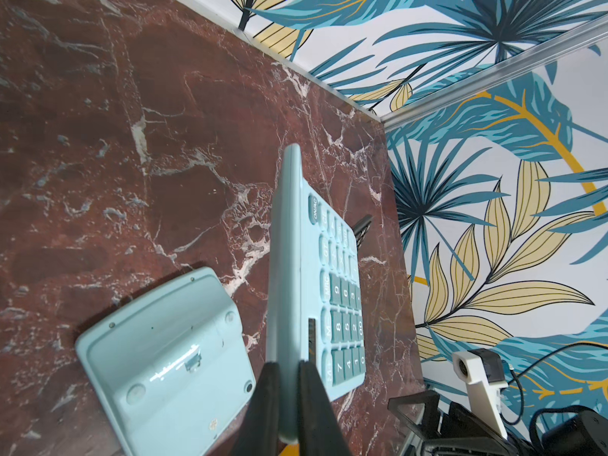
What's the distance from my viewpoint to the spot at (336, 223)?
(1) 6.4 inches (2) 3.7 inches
(1) 6.4 inches
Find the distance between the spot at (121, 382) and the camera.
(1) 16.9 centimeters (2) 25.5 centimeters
(1) 16.9 centimeters
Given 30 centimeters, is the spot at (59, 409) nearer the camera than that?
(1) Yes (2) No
(1) Yes
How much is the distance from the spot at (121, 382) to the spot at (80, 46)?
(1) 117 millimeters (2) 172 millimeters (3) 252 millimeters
(3) 252 millimeters
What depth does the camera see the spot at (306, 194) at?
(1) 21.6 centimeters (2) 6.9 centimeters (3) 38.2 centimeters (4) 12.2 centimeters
(4) 12.2 centimeters
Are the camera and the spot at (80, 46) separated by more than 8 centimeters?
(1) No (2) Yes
(2) Yes
